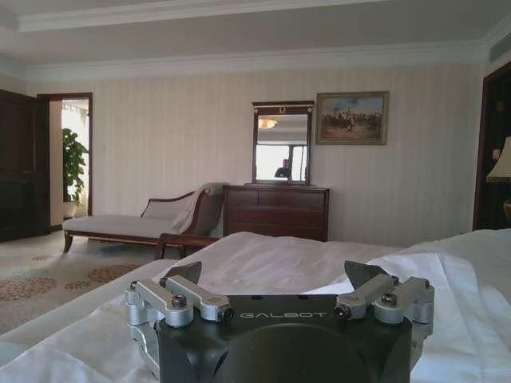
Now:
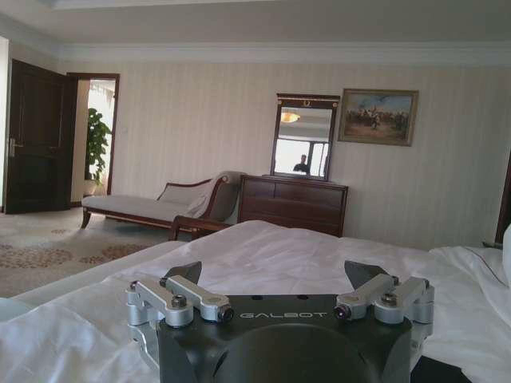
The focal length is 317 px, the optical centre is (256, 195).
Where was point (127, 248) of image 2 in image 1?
[113, 269]
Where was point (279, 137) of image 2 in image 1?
[259, 143]
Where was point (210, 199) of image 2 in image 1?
[194, 212]
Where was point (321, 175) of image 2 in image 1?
[302, 180]
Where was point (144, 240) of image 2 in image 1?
[131, 260]
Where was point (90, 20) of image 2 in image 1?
[58, 41]
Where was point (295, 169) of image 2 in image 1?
[276, 175]
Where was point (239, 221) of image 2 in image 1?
[225, 233]
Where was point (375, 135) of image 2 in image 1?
[351, 136]
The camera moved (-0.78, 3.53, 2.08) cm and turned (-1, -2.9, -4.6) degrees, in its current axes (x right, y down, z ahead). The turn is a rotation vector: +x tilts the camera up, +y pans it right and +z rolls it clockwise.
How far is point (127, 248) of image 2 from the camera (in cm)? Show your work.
In image 1: (113, 269)
Lens distortion: small
With the camera's turn undone = (113, 269) rotated by (1, 2.9, 4.6) degrees = (127, 251)
Disparity in y = 251 − 248 = 3 px, too small to triangulate
Depth by eye ≈ 308.6 cm
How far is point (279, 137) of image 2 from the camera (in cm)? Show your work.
In image 1: (259, 143)
Lens distortion: small
With the camera's turn undone = (259, 143) rotated by (1, 2.9, 4.6) degrees = (279, 138)
Disparity in y = 138 − 137 = 1 px, too small to triangulate
Depth by eye ≈ 366.8 cm
